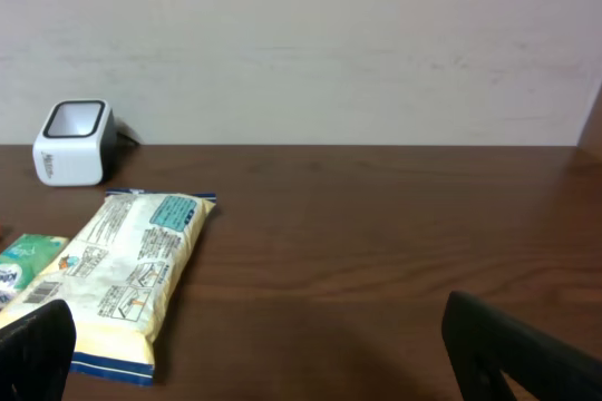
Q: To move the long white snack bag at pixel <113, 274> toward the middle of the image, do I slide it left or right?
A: right
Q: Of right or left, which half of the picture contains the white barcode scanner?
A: left
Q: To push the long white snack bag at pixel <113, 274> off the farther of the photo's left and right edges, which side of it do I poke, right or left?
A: left
